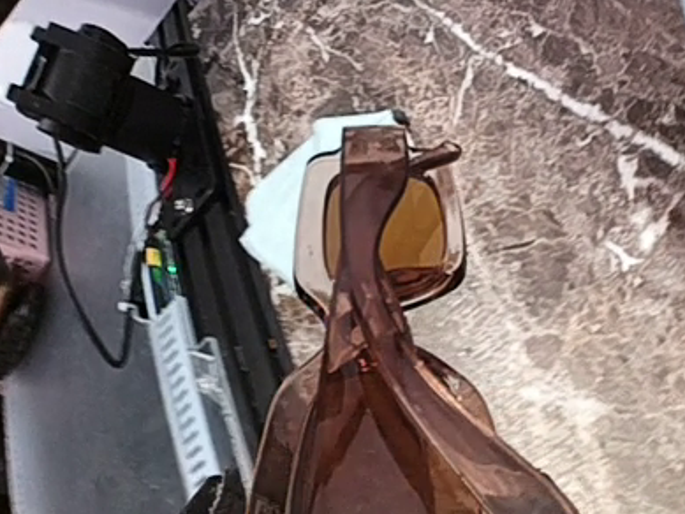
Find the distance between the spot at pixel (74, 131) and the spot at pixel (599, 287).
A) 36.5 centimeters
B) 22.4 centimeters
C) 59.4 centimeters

A) 36.5 centimeters

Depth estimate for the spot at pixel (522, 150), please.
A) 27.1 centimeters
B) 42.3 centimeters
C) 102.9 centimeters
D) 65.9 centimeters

A) 27.1 centimeters

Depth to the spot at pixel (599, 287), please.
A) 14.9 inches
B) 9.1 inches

B) 9.1 inches

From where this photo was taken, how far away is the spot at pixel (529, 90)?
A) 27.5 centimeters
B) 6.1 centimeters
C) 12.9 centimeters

A) 27.5 centimeters

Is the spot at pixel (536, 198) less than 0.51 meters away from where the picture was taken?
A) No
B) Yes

B) Yes

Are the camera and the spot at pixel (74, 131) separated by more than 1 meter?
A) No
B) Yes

A) No

